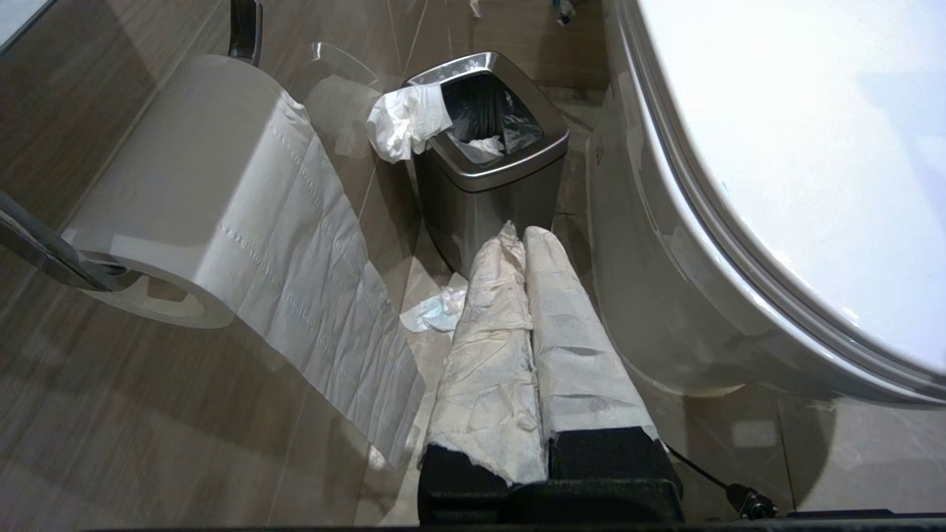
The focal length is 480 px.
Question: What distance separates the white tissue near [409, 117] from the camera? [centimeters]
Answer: Approx. 63.2cm

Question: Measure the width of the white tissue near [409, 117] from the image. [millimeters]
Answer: Approx. 105mm

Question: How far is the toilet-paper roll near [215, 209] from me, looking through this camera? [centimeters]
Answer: Approx. 18.0cm

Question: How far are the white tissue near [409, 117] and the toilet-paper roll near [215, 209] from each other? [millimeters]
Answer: Approx. 486mm

